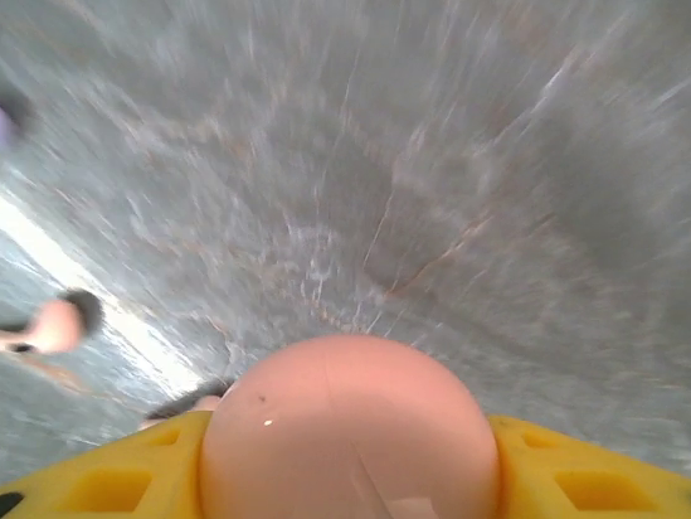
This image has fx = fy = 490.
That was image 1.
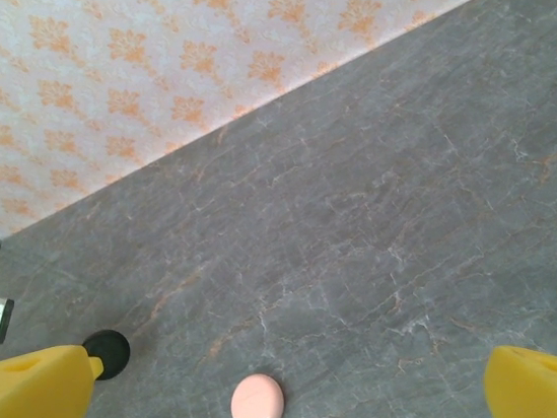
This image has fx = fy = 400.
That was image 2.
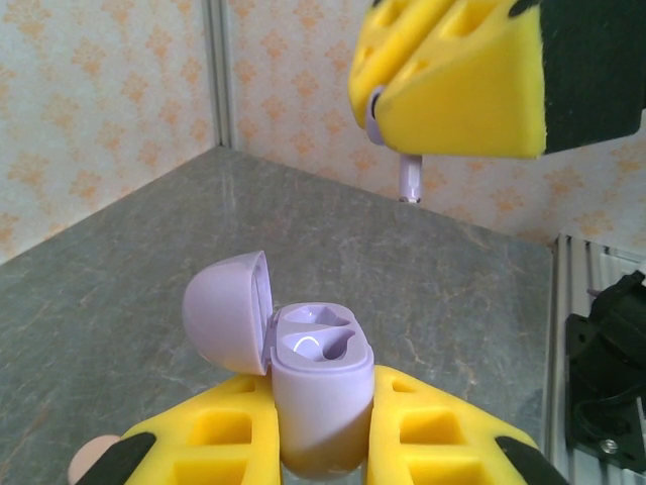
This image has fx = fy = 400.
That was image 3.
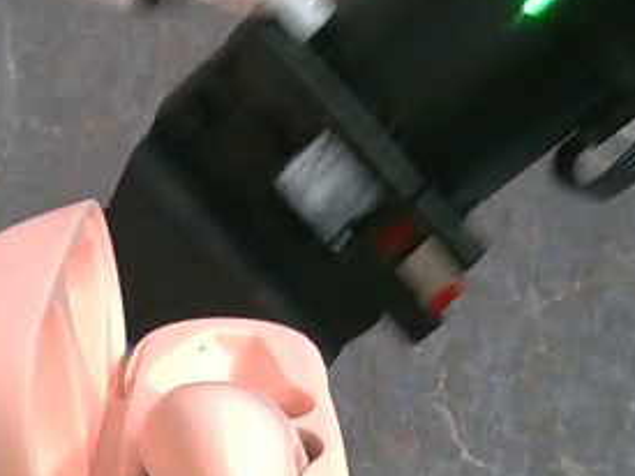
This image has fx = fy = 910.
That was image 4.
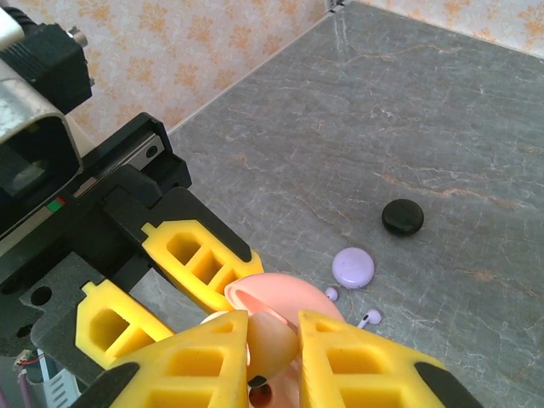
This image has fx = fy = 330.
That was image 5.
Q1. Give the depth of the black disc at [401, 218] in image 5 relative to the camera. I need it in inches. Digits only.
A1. 15.9

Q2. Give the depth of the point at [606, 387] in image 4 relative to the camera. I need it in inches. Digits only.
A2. 19.4

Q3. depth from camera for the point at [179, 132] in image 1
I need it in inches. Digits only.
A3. 5.9

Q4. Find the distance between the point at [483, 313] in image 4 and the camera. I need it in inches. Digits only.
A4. 20.5

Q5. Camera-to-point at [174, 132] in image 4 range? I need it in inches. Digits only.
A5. 7.0

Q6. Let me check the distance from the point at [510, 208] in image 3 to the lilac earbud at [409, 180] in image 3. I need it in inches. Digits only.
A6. 27.2

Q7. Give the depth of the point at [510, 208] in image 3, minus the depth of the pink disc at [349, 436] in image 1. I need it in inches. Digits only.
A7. 25.5

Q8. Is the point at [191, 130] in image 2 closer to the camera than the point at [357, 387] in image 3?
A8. no

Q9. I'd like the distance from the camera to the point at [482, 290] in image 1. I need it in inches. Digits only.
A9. 6.4

